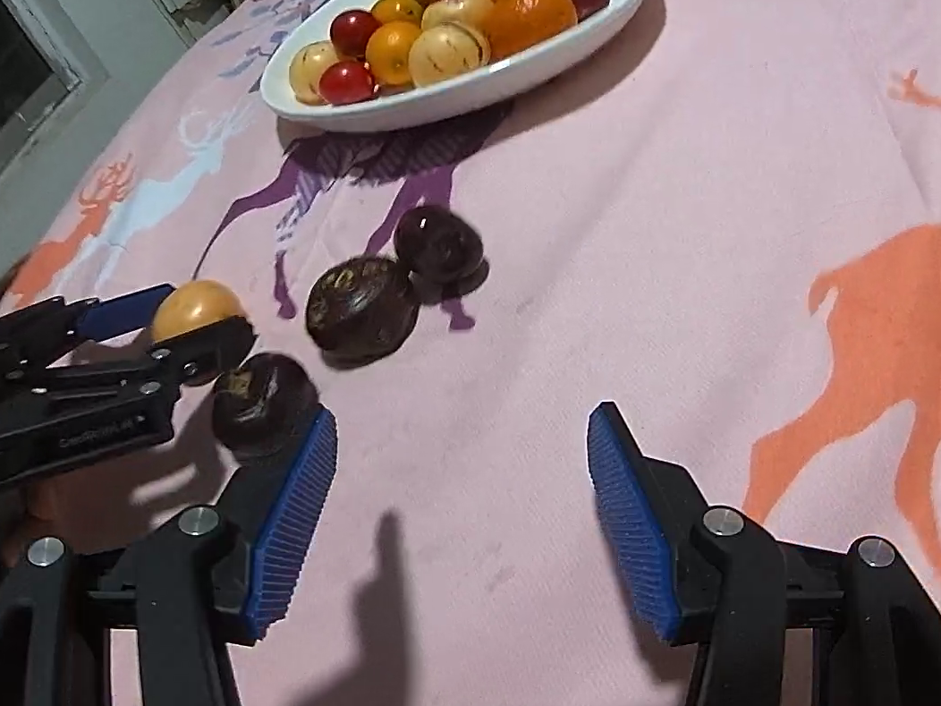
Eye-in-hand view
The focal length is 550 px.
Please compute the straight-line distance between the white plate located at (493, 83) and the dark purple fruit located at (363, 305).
11.2 cm

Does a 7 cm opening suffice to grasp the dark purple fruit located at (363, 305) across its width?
Yes

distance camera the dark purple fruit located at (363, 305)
18.6 cm

